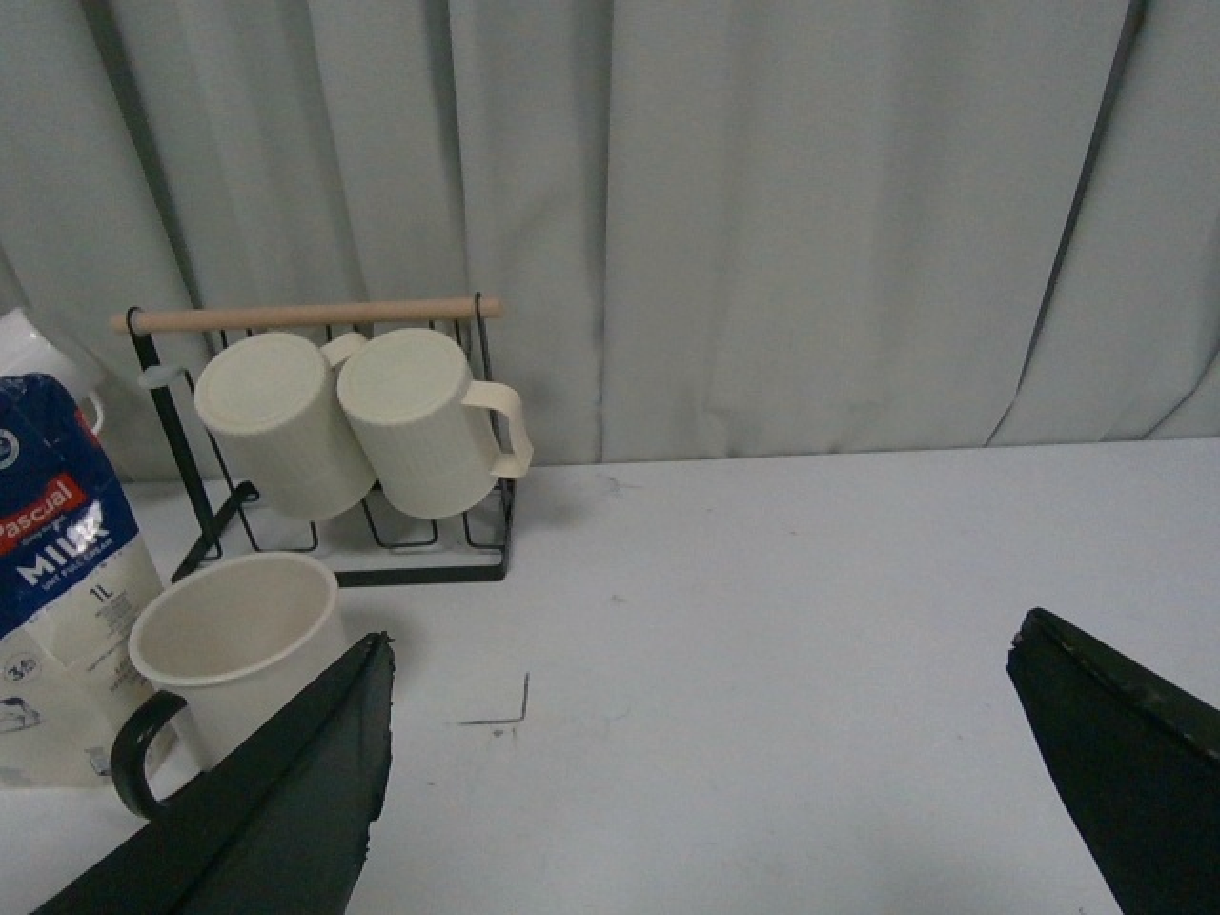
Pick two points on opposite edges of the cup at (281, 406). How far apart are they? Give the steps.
Actual span ≈ 11.6 cm
Endpoints: (275, 332), (291, 516)
Apparent span = √((291 − 275)² + (516 − 332)²) = 185 px
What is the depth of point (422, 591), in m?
0.510
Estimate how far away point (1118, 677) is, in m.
0.082
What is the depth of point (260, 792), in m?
0.070
